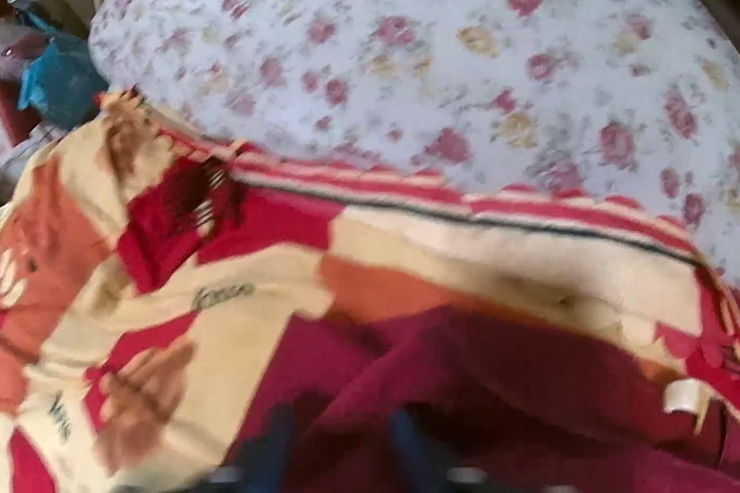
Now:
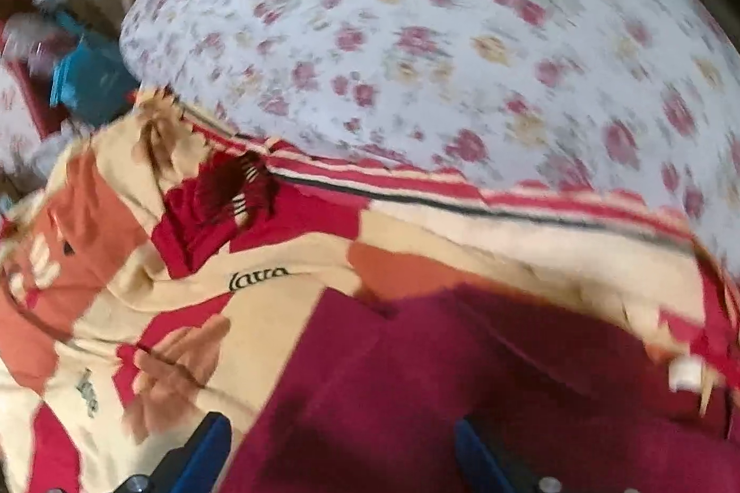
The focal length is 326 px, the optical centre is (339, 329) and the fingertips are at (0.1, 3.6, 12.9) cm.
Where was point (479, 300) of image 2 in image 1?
[461, 320]
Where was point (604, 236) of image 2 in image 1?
[597, 245]
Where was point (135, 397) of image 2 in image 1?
[105, 424]
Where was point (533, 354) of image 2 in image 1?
[521, 384]
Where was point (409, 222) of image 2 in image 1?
[385, 231]
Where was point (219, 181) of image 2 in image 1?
[183, 188]
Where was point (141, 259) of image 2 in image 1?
[106, 275]
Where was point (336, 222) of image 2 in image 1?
[306, 232]
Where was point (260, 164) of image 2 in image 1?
[225, 169]
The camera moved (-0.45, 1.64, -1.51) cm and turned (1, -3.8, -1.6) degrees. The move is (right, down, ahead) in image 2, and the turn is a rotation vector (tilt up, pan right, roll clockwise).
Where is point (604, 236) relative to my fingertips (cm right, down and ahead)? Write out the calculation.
In image 1: (597, 245)
Lens distortion: too large to triangulate
Depth by eye ≈ 15.3 cm
Right of the camera ≈ 17.3 cm
Down from the camera ≈ -6.0 cm
From the fingertips = (right, down, depth) - fingertips = (17.3, -6.0, 15.3) - (0.1, 3.6, 12.9) = (17.2, -9.6, 2.4) cm
Would the fingertips close on that exact spot? no
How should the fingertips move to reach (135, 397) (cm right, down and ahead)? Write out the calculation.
In image 1: (105, 424)
Lens distortion: too large to triangulate
Depth by eye ≈ 21.7 cm
Right of the camera ≈ -16.1 cm
Down from the camera ≈ 5.4 cm
From the fingertips = (right, down, depth) - fingertips = (-16.1, 5.4, 21.7) - (0.1, 3.6, 12.9) = (-16.2, 1.8, 8.8) cm
Would the fingertips close on that exact spot? no
